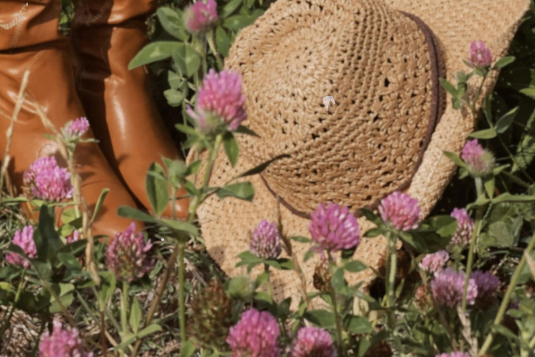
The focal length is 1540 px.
Estimate how far from the lens the hat crown at pixel [357, 86] is. Use a full sentence.
The camera's distance to the hat crown at pixel [357, 86] comes out to 117 centimetres.
Range to the hat band at pixel [431, 115]? Use a full sentence.
The hat band at pixel [431, 115] is at a depth of 120 centimetres.
The spot at pixel [117, 36] closer than 70 centimetres to the lens? Reply YES or NO.
NO
